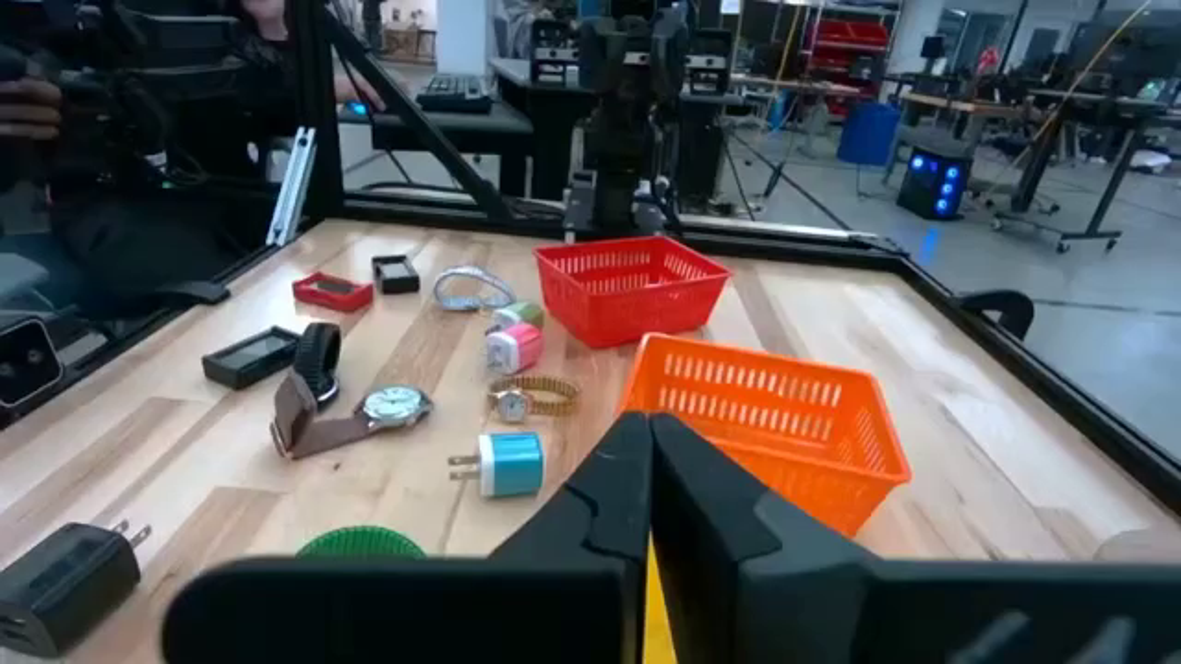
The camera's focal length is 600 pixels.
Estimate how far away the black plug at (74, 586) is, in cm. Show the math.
Real size ≈ 3.9 cm
Opposite edges: (42, 543), (101, 621)
Size in pixels = √((101 − 42)² + (621 − 543)²) = 98 px
Distance from the camera = focal length × real size / size in pixels = 600 × 3.9 / 98 = 23.9 cm
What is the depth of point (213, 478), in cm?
33.0
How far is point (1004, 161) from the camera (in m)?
5.02
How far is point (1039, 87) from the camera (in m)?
4.21
